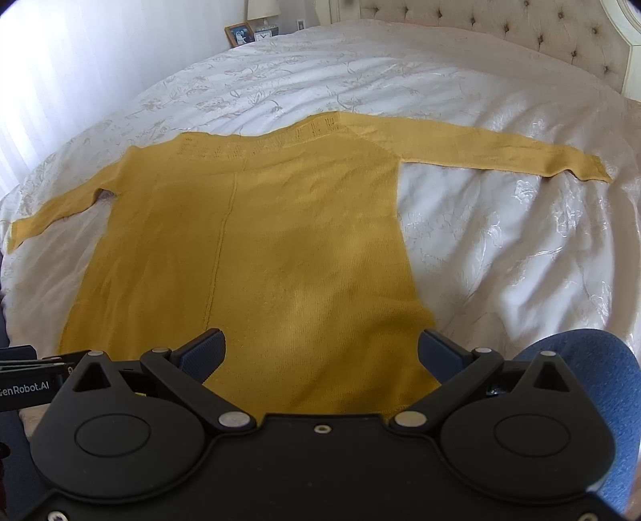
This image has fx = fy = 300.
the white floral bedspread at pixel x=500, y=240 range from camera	11.0 in.
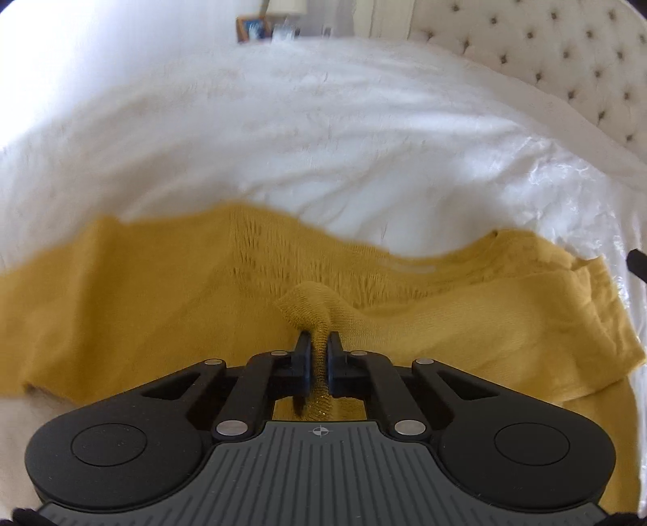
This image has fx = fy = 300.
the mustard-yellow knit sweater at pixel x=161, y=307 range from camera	6.3 in.
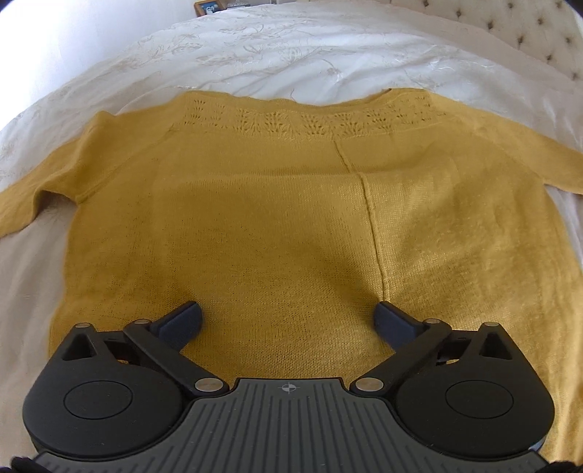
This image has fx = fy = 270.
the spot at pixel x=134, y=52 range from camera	16.0 in.
